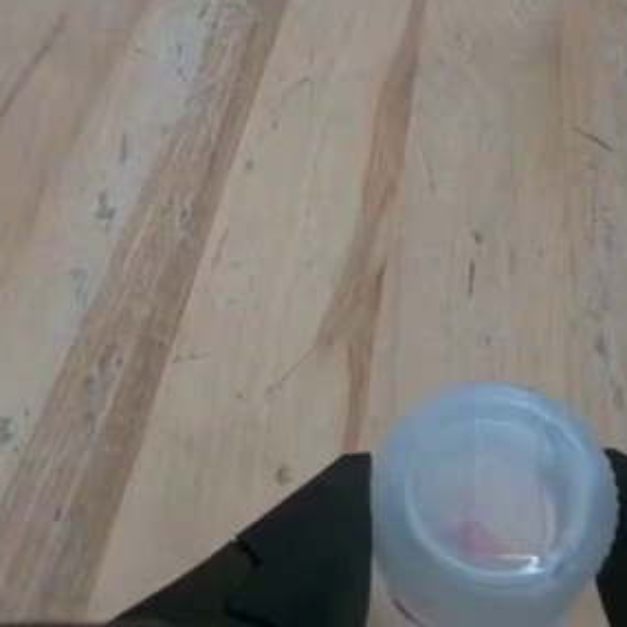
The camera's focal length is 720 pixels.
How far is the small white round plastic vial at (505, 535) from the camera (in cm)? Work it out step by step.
Actual size ≈ 3.1 cm
Opposite edges: (372, 541), (614, 531)
Apparent size = √((614 - 372)² + (541 - 531)²) = 242 px
Depth = focal length × actual size / apparent size = 720 × 3.1 / 242 = 9.2 cm
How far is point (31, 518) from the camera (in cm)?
14.9
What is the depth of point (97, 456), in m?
0.157
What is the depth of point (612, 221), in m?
0.200
